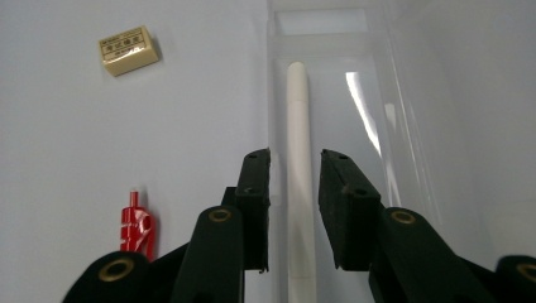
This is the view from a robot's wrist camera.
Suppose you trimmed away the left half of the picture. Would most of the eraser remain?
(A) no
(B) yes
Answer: A
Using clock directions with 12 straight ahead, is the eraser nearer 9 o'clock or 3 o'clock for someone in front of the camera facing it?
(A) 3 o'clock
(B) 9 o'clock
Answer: A
